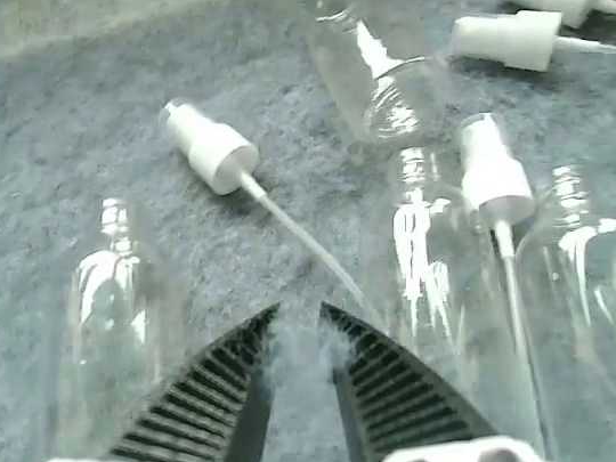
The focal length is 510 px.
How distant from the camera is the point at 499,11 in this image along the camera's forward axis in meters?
0.239

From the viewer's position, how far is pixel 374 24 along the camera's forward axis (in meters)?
0.244

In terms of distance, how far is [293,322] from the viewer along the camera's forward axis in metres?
0.181

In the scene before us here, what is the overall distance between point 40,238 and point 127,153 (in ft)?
0.163

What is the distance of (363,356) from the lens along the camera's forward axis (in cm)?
11.1

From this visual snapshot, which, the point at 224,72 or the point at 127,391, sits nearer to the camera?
the point at 127,391

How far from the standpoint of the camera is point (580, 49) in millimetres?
222

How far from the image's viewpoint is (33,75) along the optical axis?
255 mm

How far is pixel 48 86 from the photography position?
25.0 cm

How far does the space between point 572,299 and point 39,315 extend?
0.191m

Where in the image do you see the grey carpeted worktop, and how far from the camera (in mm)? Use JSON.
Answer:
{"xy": [54, 111], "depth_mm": 242}

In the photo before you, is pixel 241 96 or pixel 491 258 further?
pixel 241 96

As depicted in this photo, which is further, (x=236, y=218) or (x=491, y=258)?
(x=236, y=218)

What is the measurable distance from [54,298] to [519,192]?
17.4 centimetres

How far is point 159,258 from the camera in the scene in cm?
20.0

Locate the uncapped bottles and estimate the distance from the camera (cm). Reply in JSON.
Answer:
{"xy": [439, 258], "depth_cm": 18.6}

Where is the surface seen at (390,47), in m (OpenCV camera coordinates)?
(0.038, -0.084, 0.237)

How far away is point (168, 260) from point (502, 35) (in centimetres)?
16.2

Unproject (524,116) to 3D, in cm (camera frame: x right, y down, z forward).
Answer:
(8.8, -4.7, 21.1)
